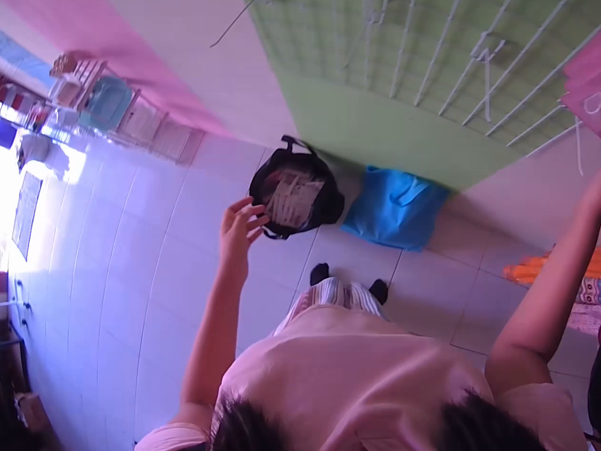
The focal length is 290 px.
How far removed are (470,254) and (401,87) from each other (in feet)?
3.219

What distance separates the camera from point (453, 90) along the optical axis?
0.461 metres

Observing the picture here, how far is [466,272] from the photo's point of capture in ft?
3.962

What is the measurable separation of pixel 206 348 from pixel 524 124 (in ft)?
2.278

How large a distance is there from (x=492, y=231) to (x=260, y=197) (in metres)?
1.058

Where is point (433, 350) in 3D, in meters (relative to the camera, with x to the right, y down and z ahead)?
(0.121, 0.117, 0.235)

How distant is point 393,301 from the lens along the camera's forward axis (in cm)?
123.8

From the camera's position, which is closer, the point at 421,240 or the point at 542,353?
the point at 542,353

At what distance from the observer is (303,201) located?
124.9cm

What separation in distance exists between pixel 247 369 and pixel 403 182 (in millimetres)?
982

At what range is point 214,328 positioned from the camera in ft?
1.321

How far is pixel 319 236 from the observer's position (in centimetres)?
135.4

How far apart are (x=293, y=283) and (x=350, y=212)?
1.355 ft

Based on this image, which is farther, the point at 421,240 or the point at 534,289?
the point at 421,240

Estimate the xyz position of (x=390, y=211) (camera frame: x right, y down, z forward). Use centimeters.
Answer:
(35.9, -5.9, 113.7)

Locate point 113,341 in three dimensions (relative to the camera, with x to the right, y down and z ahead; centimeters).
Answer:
(-124.6, 71.5, 151.3)

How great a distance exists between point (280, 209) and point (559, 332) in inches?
44.13

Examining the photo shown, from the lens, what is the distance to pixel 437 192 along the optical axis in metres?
1.014

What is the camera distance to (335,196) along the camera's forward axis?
1.267 m

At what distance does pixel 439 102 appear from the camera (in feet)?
1.708
